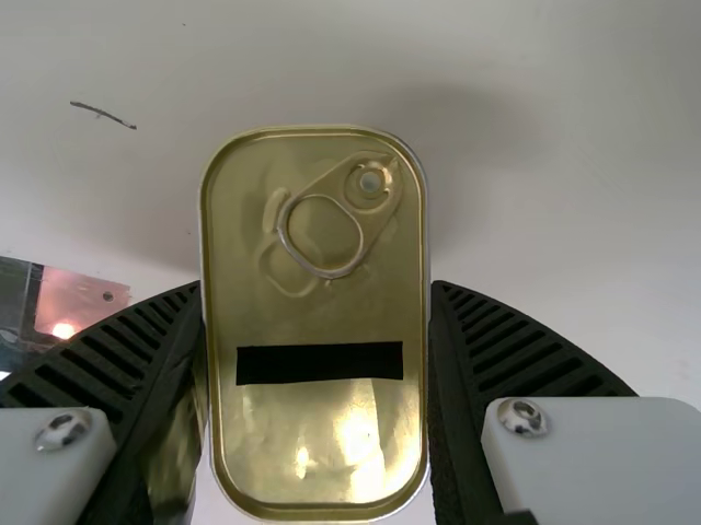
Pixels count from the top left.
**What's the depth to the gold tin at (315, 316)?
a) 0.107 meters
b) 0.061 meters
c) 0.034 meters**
a) 0.107 meters

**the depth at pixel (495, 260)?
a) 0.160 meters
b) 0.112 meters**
a) 0.160 meters

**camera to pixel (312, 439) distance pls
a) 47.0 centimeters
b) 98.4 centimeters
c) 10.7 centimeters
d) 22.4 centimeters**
c) 10.7 centimeters

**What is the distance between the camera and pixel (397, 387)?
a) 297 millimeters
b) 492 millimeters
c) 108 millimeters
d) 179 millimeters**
c) 108 millimeters

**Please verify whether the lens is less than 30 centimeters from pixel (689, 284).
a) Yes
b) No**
a) Yes

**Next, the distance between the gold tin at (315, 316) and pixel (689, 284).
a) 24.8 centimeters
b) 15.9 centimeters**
b) 15.9 centimeters

